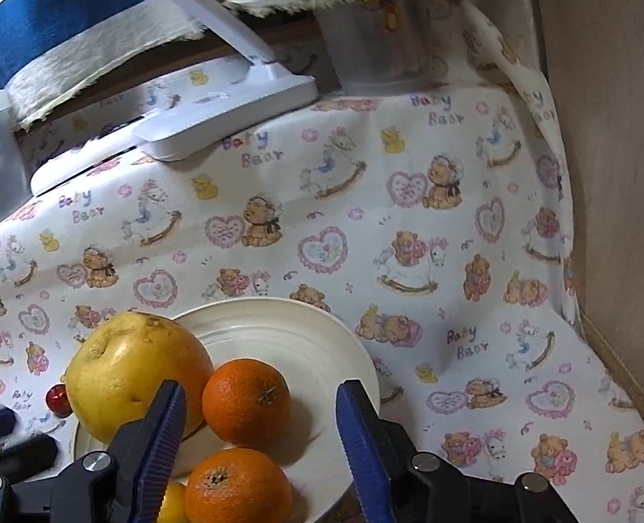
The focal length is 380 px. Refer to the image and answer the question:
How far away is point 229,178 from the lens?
24.5cm

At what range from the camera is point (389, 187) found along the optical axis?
0.844 feet

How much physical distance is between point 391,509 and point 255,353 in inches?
7.99

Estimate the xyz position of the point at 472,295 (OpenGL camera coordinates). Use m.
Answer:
(0.111, -0.023, -0.264)

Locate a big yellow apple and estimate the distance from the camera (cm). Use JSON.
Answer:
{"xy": [132, 375], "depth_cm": 17.0}

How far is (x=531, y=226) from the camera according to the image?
0.274 metres

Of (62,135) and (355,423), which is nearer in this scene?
(355,423)

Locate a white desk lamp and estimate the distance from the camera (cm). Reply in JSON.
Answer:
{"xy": [225, 120], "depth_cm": 22.6}

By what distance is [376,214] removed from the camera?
0.863 feet

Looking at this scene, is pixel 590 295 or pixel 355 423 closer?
pixel 355 423

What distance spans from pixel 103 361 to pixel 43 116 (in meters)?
0.215

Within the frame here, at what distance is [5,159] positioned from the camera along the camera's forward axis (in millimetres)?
232

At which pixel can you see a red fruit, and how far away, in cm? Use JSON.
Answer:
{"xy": [58, 399], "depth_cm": 23.1}

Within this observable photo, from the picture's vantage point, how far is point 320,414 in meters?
0.212

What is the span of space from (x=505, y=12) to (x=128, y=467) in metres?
0.352

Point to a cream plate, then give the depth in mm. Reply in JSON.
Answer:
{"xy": [312, 344], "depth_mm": 254}

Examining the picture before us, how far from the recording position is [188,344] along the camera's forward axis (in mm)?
204

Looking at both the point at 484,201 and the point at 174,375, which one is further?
the point at 484,201

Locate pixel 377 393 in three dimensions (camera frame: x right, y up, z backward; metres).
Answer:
(0.031, -0.069, -0.191)

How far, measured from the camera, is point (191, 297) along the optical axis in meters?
0.280

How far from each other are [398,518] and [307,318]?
20.0 centimetres
